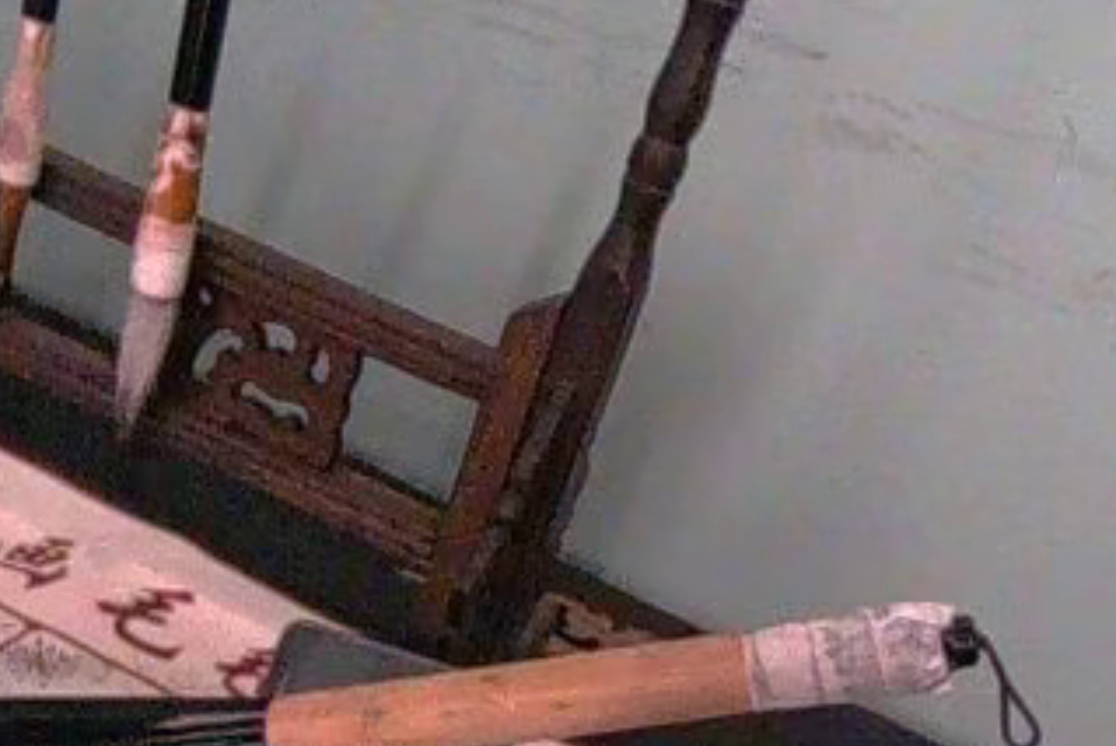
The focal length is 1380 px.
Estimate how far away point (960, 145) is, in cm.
38.4
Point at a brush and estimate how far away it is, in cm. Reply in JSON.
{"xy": [169, 201], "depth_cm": 30.3}
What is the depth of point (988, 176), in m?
0.385
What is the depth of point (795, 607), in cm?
44.9
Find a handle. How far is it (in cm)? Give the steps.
Pixel: (886, 649)
Edges: (268, 733), (951, 643)
Size in the image = sqrt((951 - 268)^2 + (733 - 643)^2) = 689 px
Physical size: about 11.2 cm
Distance from the camera = focal length * physical size / size in the image = 1380 * 11.2 / 689 = 22.4 cm
